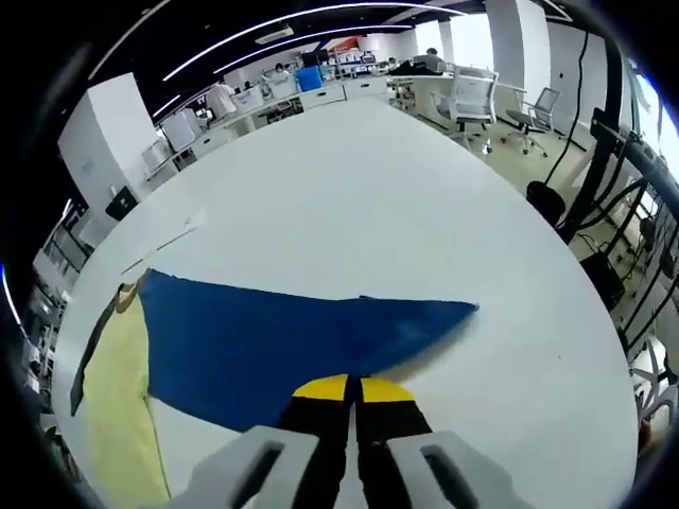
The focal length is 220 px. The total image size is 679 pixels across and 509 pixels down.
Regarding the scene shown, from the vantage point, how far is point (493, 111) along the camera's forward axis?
1.372 metres

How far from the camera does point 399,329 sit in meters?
0.141

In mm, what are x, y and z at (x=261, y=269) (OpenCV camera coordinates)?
(-90, -2, 212)

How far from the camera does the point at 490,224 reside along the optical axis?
188mm

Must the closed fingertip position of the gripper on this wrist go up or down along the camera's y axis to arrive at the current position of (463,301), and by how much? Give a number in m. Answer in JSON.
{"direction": "up", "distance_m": 0.033}

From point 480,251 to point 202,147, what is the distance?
2.419m

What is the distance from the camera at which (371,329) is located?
5.80 inches

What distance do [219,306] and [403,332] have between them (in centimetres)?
17.3

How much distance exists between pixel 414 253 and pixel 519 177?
2057mm

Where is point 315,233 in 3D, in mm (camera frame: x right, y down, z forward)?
(-36, -39, 226)

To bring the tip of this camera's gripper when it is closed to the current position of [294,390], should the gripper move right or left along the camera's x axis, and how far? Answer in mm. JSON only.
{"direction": "left", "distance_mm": 49}

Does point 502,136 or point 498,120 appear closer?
point 502,136

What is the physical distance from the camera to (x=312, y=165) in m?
0.332

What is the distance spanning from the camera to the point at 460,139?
1.783 m

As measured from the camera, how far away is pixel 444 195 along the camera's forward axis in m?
0.225

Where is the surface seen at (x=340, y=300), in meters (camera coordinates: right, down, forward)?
(-0.008, 0.022, 0.171)

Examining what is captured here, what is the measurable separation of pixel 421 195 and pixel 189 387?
0.306 m

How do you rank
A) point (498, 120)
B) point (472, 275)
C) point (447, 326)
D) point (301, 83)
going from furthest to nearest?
point (498, 120), point (301, 83), point (472, 275), point (447, 326)

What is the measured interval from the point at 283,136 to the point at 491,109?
2087mm

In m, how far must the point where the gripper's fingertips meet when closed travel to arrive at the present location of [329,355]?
0.030

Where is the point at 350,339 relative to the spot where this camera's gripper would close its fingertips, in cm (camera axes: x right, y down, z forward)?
(-1.1, -0.9, 1.9)

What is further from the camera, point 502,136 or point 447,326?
point 502,136

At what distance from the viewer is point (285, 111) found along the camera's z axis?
3249mm

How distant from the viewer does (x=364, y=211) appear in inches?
9.14

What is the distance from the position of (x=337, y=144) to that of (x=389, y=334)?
36.6 centimetres

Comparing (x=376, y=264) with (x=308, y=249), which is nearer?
(x=376, y=264)

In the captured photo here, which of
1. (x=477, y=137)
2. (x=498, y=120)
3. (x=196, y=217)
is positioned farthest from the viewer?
(x=498, y=120)
